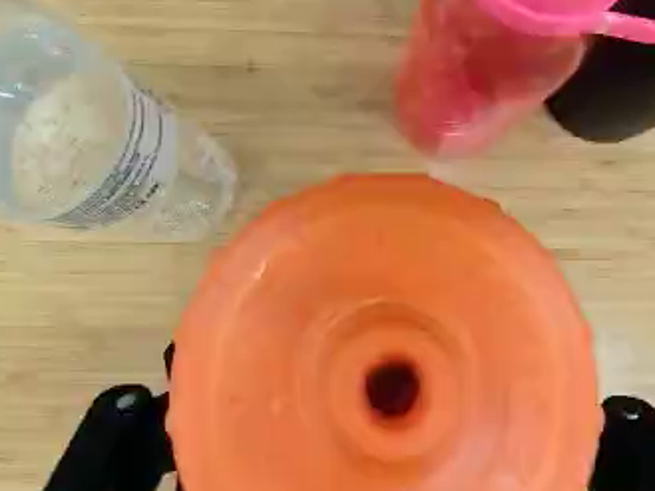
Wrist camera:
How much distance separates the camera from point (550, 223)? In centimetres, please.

27.5

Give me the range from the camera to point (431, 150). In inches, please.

10.6

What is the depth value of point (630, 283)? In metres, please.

0.272

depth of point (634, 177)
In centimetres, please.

27.3

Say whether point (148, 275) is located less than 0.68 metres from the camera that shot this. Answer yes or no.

Yes.

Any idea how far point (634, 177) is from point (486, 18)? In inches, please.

7.8

